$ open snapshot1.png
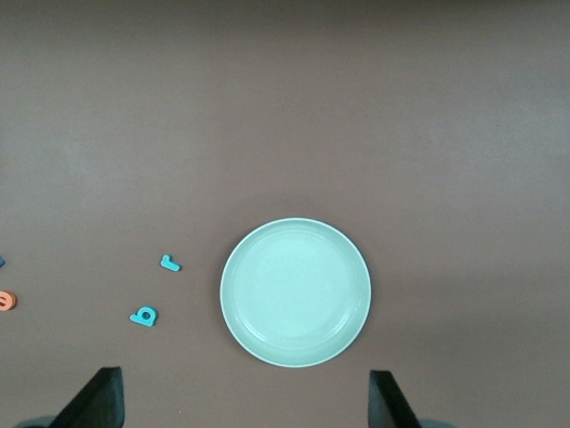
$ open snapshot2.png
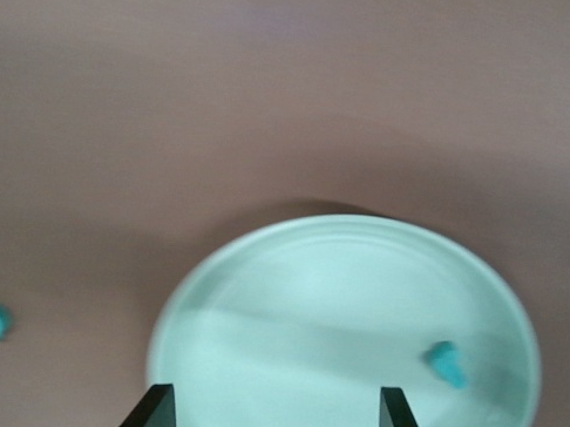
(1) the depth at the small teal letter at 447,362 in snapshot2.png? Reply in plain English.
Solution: Close to 23.6 cm.
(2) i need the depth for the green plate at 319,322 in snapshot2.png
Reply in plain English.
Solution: Its depth is about 24.1 cm.
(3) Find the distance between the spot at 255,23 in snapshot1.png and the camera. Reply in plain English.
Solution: It's roughly 56.2 cm from the lens.
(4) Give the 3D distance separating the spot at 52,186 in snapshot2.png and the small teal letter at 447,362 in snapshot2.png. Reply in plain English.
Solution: 22.6 cm or so.
